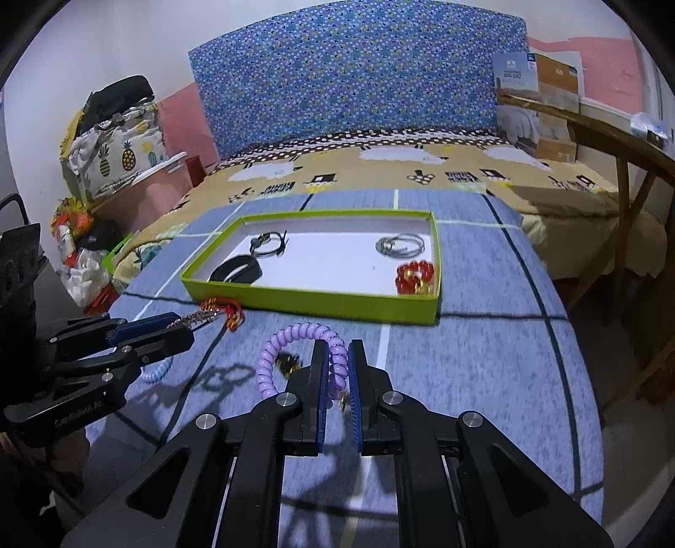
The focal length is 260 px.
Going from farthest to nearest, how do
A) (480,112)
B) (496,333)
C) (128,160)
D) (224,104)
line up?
(224,104), (480,112), (128,160), (496,333)

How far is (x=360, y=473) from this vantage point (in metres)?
0.129

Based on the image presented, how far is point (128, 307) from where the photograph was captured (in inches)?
11.52

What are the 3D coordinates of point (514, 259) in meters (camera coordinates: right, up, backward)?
(0.208, 0.028, -0.250)

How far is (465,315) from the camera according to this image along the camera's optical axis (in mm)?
207

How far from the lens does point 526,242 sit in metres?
0.270

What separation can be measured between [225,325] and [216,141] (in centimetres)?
154.7

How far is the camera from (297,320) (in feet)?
0.773

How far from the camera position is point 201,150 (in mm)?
1339

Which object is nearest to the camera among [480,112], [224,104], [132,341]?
[132,341]

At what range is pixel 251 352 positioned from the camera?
215mm

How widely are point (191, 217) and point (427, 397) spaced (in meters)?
0.784

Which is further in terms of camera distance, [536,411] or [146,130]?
[146,130]

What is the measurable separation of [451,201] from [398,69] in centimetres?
114.3

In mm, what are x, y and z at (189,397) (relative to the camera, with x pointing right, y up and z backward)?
(-126, -99, -182)

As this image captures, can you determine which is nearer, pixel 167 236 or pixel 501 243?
pixel 501 243

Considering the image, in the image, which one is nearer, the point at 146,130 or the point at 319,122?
the point at 146,130

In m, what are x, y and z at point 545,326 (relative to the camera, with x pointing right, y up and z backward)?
(0.190, -0.040, -0.175)

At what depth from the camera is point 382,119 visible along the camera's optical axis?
3.877 ft

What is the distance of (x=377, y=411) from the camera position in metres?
0.076

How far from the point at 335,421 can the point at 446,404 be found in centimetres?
7.8

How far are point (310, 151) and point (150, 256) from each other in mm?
822

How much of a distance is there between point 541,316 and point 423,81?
4.503ft
